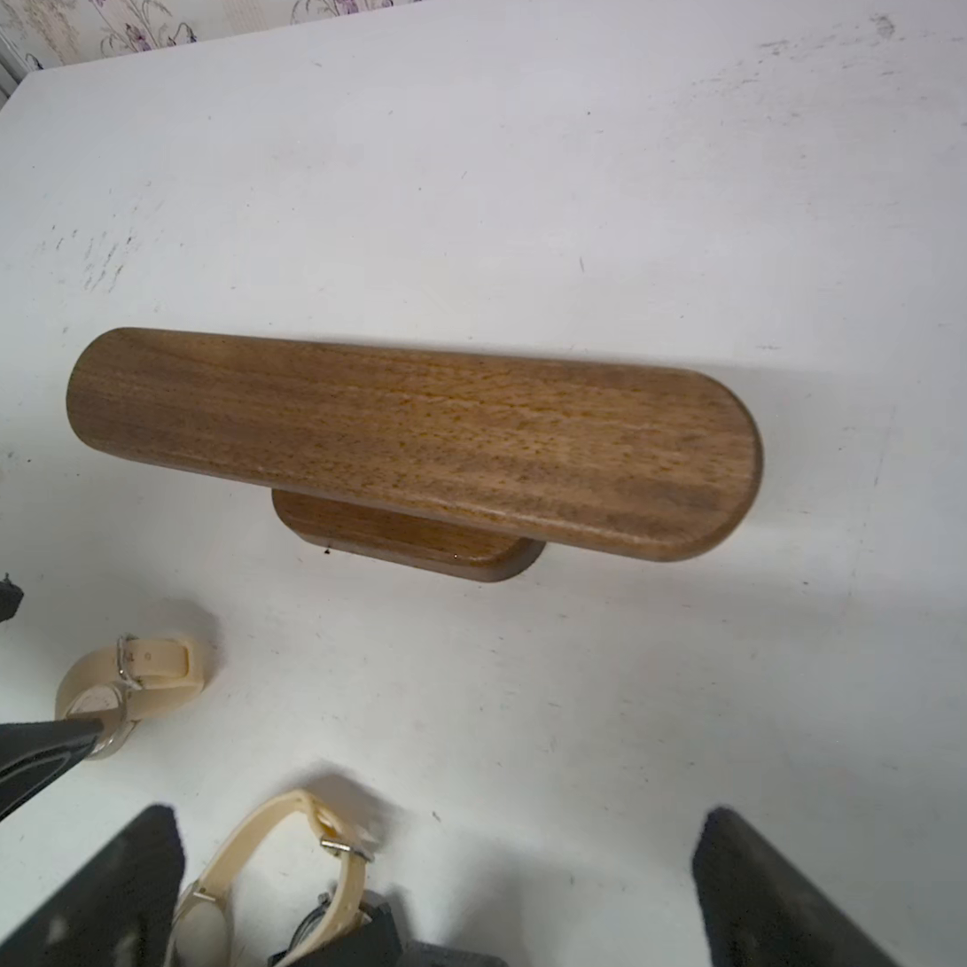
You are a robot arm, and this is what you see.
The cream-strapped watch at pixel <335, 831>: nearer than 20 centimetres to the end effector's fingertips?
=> Yes
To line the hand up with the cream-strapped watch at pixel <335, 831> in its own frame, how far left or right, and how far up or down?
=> 3.3 centimetres to the left, then 10.1 centimetres down
